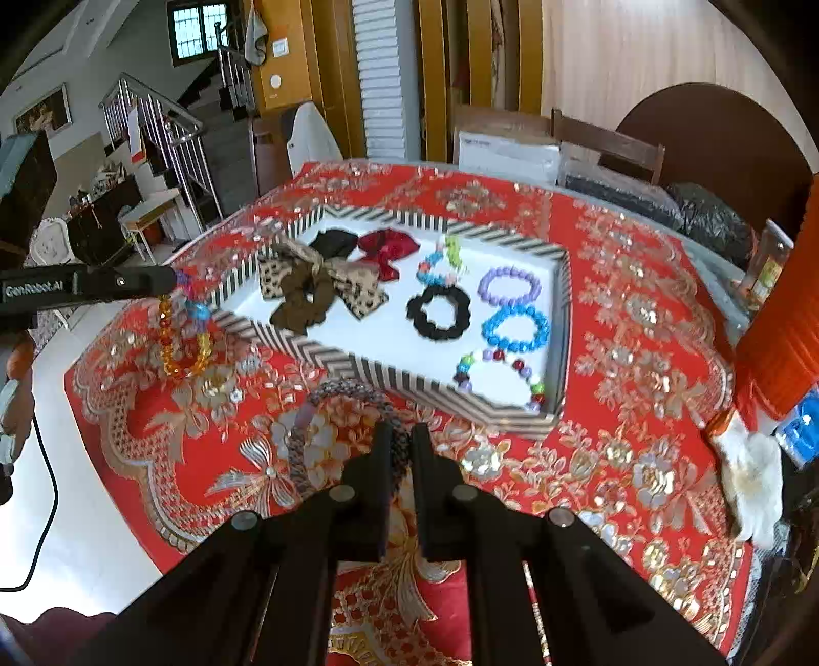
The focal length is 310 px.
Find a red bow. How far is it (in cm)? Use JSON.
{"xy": [385, 246], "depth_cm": 34.6}
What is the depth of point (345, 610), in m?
0.136
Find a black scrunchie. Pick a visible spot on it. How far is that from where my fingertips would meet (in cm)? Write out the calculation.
Where the fingertips would meet: pixel (398, 436), depth ≈ 12.9 cm
Black scrunchie: pixel (453, 294), depth ≈ 29.0 cm
Forward = object depth - fingertip depth = 29.0 - 12.9 = 16.1 cm
Right of the fingertips ≈ 5.4 cm
Down from the fingertips ≈ -8.9 cm
Distance = √(forward² + right² + down²) = √(16.1² + 5.4² + (-8.9)²) = 19.2 cm
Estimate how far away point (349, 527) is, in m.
0.071
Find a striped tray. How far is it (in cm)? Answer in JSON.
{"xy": [339, 363], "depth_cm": 23.4}
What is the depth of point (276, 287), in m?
0.316
